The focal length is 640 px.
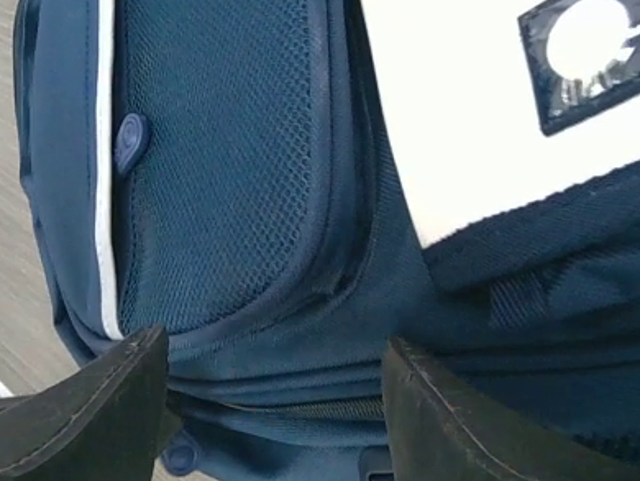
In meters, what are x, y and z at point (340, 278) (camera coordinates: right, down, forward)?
(0.005, 0.009, 0.156)

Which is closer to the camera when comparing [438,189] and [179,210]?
[438,189]

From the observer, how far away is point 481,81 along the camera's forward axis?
0.410 feet

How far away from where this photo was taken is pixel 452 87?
0.423 ft

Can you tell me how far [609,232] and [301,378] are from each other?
92 millimetres

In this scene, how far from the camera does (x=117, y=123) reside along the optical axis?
0.699 feet

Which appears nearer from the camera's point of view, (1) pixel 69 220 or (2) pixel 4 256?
(1) pixel 69 220

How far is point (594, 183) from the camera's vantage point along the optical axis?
108mm

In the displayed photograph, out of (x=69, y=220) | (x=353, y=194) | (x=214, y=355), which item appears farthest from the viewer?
(x=69, y=220)

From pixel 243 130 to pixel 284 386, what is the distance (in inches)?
2.75

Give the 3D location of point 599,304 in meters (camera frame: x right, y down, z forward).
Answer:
(0.048, 0.011, 0.112)

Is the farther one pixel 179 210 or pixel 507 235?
pixel 179 210

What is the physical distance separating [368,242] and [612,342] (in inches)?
2.21

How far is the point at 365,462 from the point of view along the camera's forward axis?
0.171 m

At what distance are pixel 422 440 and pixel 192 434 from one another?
120 mm

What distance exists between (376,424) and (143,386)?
6.8 centimetres

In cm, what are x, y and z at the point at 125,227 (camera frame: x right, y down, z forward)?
(-6.4, -0.4, 20.9)

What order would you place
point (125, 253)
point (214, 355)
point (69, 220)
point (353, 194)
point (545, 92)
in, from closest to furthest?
point (545, 92), point (353, 194), point (214, 355), point (125, 253), point (69, 220)

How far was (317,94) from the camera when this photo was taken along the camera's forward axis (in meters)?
0.150

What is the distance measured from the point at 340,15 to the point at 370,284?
62mm

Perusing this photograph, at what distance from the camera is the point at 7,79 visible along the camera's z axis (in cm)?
46.4

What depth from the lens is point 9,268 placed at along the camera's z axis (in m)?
0.478

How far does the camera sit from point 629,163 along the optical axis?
4.11 inches
